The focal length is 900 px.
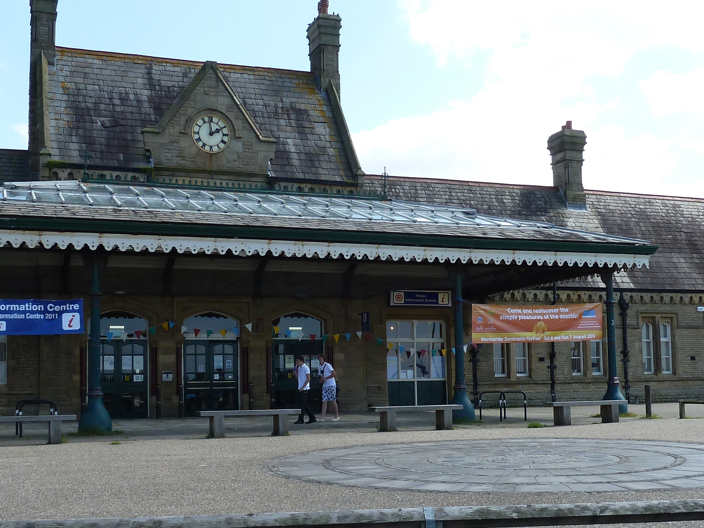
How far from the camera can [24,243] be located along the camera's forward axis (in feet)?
53.9

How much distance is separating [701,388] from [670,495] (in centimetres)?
2469

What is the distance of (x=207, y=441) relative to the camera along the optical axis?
15941mm

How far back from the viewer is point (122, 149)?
86.8ft

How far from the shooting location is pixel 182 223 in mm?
17300

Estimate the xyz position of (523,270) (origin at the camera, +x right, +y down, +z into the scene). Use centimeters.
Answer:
(440, 19, 2318)

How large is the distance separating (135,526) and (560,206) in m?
30.0

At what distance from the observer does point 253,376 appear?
24.5 meters

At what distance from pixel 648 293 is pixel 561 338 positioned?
37.4ft

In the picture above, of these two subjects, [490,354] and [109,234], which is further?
[490,354]

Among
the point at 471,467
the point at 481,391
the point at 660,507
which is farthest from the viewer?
the point at 481,391

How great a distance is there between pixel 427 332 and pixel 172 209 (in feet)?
33.8

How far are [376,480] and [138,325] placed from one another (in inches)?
590

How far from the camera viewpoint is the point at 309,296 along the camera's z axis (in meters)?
25.3

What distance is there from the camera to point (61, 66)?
27.9m

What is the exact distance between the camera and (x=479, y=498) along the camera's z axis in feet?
27.4

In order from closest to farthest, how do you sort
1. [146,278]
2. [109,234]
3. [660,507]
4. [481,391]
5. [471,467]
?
[660,507]
[471,467]
[109,234]
[146,278]
[481,391]

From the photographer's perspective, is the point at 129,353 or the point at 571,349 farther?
the point at 571,349

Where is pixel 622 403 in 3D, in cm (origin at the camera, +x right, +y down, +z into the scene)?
(646, 333, 2133)

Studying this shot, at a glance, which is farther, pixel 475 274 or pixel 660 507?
pixel 475 274

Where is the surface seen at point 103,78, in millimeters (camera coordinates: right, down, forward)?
(-7644, -5699, 28174)

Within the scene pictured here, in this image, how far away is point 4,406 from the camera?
74.8ft

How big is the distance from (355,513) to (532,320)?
54.0 ft
